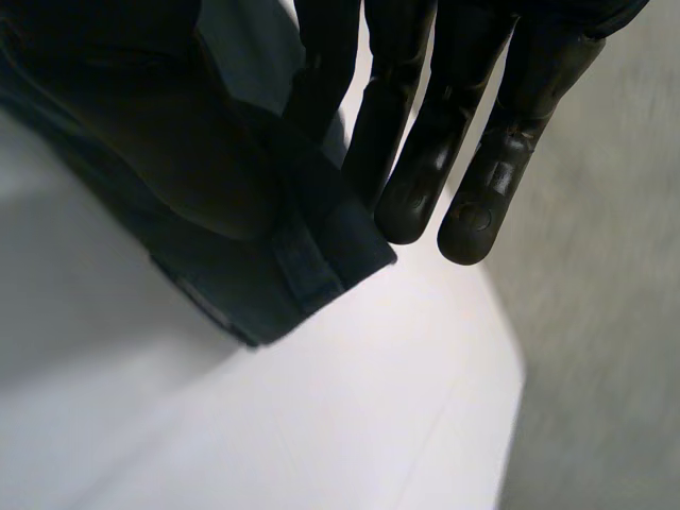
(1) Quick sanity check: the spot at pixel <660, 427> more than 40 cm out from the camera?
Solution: yes
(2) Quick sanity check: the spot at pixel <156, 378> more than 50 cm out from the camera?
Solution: no
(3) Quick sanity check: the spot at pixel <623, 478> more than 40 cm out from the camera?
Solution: yes
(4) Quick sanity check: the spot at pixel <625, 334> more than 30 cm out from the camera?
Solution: yes
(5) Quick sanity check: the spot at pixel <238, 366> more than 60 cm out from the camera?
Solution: no
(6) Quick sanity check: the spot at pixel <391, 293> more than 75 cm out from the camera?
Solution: no
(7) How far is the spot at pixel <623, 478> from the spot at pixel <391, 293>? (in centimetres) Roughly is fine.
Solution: around 53 cm
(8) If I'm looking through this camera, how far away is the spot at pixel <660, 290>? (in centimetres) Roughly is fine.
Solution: around 53 cm
